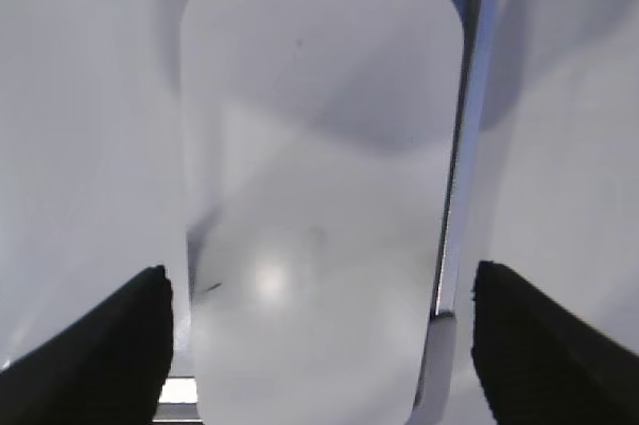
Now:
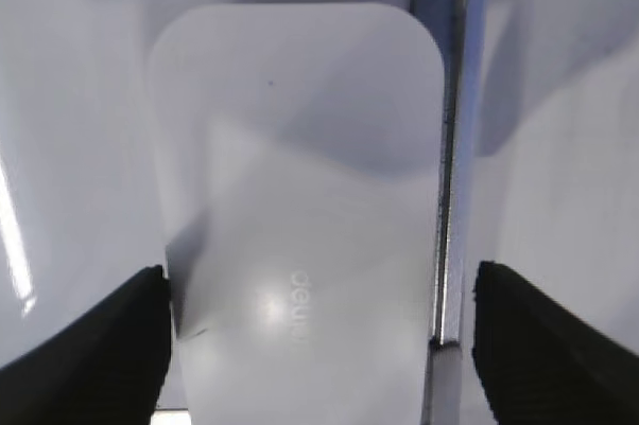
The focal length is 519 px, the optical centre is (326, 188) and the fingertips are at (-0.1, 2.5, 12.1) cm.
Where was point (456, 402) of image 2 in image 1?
[448, 375]
